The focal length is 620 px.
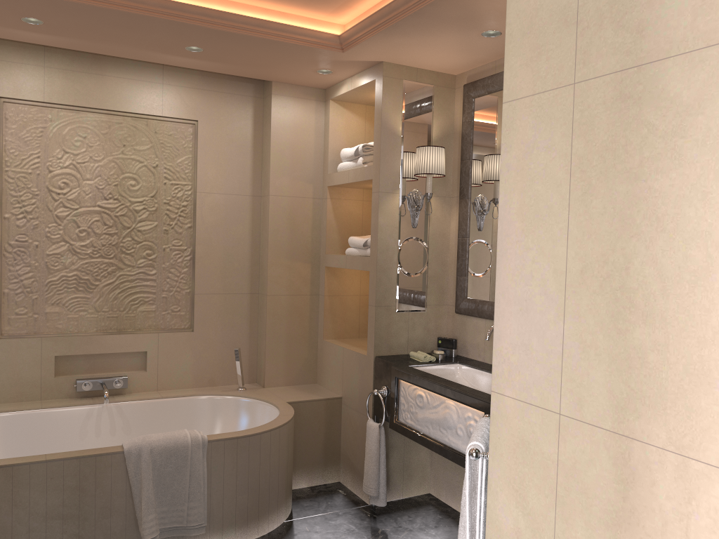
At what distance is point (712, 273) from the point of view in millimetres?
940

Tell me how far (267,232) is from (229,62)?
3.47 ft

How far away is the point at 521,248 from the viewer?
1304 mm

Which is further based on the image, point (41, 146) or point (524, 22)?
point (41, 146)

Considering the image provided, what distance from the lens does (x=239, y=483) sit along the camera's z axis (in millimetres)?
3021

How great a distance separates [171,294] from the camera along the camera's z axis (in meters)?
3.88

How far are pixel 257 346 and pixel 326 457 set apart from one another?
2.82 ft

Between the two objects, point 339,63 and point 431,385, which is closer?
point 431,385

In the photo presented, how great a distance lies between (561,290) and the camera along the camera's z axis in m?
1.21

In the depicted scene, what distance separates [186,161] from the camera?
3.89 metres

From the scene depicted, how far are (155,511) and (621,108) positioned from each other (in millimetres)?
2522

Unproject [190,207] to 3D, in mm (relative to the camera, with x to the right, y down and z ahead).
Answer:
(-1060, -390, 3910)

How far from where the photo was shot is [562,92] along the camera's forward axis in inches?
47.5

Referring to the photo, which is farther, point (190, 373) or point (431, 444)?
point (190, 373)

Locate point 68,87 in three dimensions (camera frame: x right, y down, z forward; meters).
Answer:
(-1.65, -1.03, 3.53)

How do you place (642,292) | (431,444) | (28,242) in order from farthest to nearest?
(28,242), (431,444), (642,292)

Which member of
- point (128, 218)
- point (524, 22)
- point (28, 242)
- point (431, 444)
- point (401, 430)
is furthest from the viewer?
point (128, 218)

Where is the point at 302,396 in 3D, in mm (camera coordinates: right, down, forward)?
(-352, 780, 3834)

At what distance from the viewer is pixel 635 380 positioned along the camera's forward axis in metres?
1.06

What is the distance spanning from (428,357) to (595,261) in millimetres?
2303

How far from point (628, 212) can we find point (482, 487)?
36.7 inches

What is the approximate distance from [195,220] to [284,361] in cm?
107

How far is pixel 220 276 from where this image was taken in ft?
13.1
